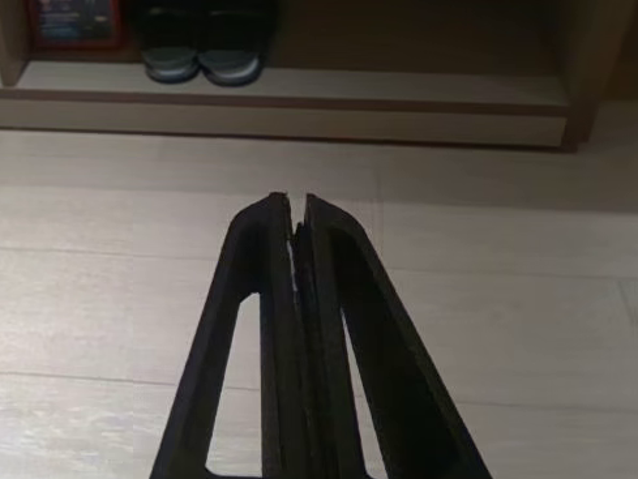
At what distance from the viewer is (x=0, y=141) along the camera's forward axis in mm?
1193

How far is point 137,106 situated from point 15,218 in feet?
0.790

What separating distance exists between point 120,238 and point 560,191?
1.940 ft

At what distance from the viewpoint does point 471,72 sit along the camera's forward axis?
4.126ft

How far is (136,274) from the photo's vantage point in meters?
1.025

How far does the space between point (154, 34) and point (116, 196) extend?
0.269 metres

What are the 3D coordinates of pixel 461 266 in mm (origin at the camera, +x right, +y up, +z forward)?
(172, -34, 1076)

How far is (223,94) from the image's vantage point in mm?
1192

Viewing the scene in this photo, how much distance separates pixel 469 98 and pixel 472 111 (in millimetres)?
19

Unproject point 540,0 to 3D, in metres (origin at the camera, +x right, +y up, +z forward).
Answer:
(0.339, 0.371, 1.374)

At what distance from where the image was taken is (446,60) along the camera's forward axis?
127.7 cm

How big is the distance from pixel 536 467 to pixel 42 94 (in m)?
0.809

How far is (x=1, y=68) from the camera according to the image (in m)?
1.157

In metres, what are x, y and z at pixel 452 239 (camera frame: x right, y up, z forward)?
(0.165, 0.000, 1.110)

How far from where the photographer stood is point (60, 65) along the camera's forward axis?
3.995 feet

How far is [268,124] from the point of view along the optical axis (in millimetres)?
1214

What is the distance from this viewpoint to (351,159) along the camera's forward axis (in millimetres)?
1210
